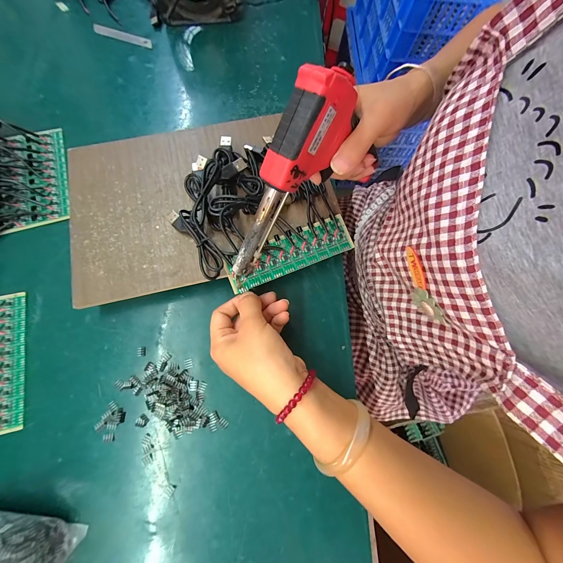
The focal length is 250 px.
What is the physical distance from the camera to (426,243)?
0.682 ft

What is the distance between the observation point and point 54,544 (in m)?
0.222

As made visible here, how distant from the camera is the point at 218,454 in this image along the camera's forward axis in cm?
25.3

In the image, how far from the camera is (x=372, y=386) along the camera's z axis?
15.31 inches

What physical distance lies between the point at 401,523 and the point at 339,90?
30.1cm

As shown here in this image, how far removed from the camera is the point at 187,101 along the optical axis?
36.6cm

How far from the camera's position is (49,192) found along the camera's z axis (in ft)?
1.040

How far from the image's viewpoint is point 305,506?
9.54 inches

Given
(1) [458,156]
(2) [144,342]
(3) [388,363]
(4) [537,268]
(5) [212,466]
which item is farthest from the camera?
(3) [388,363]

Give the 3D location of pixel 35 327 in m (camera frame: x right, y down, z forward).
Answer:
(-0.271, 0.050, 0.279)

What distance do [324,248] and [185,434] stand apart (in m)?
0.240

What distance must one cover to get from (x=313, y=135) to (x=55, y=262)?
32.4 centimetres

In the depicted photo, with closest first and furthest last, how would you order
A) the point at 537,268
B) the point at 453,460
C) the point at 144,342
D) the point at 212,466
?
the point at 537,268
the point at 212,466
the point at 144,342
the point at 453,460

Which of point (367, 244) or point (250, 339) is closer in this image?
point (250, 339)

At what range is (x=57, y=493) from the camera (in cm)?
24.1

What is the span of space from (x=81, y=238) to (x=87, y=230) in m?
0.010

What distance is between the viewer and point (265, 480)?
249 millimetres

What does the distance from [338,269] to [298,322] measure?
3.21 inches

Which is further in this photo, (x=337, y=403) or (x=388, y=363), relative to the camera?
(x=388, y=363)

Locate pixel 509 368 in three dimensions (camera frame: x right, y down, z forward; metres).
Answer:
(0.151, 0.057, 0.167)

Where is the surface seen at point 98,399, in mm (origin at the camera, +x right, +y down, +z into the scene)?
(-189, 122, 262)

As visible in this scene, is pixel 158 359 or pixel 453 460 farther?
pixel 453 460

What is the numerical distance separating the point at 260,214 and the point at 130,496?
0.962 ft
